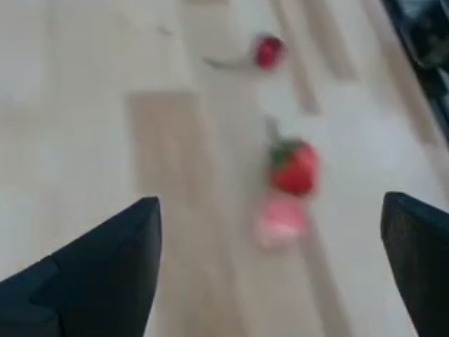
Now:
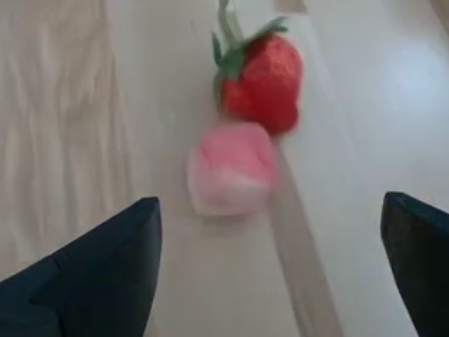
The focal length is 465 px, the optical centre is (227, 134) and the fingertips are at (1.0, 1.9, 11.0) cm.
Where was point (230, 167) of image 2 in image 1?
[276, 220]
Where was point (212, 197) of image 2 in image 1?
[268, 237]
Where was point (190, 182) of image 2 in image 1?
[255, 230]
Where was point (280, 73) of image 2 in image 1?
[305, 167]
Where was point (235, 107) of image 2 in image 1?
[279, 185]
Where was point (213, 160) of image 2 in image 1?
[266, 216]
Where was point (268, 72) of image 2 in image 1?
[298, 168]
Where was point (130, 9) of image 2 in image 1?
[214, 121]
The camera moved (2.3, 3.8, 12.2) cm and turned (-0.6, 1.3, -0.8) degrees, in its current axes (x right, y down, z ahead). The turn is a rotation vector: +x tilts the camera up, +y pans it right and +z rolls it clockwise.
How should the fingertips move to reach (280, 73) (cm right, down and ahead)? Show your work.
In image 1: (305, 167)
Lens distortion: small
With the camera's turn undone = (305, 167) rotated by (0.6, -1.3, 0.8) degrees = (294, 163)
Parallax in y = 163 - 73 = 90 px
Pixels from centre = 163 - 134 = 29 px
Depth = (focal length * move down - pixels from centre * move ahead) / parallax = (465 * 3.8 - 29 * 12.2) / 90 = (1767 - 353.8) / 90 = 1413.2 / 90 = 15.7 cm
Right of the camera = (x - centre x) * depth / focal length = (280 - 227) * 15.7 / 465 = 1.8 cm
Down from the camera = (y - centre y) * depth / focal length = (73 - 134) * 15.7 / 465 = -2.1 cm
From the fingertips = (right, down, depth) - fingertips = (1.8, -2.1, 15.7) - (1.0, 1.9, 11.0) = (0.8, -4.0, 4.7) cm
Would closing now pinch that exact spot? no
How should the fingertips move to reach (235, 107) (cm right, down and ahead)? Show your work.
In image 1: (279, 185)
Lens distortion: small
With the camera's turn undone = (279, 185) rotated by (0.6, -1.3, 0.8) degrees = (268, 181)
Parallax in y = 181 - 107 = 74 px
Pixels from centre = 181 - 134 = 47 px
Depth = (focal length * move down - pixels from centre * move ahead) / parallax = (465 * 3.8 - 47 * 12.2) / 74 = (1767 - 573.4) / 74 = 1193.6 / 74 = 16.1 cm
Right of the camera = (x - centre x) * depth / focal length = (235 - 227) * 16.1 / 465 = 0.3 cm
Down from the camera = (y - centre y) * depth / focal length = (107 - 134) * 16.1 / 465 = -0.9 cm
From the fingertips = (right, down, depth) - fingertips = (0.3, -0.9, 16.1) - (1.0, 1.9, 11.0) = (-0.7, -2.8, 5.1) cm
Would closing now pinch that exact spot? no
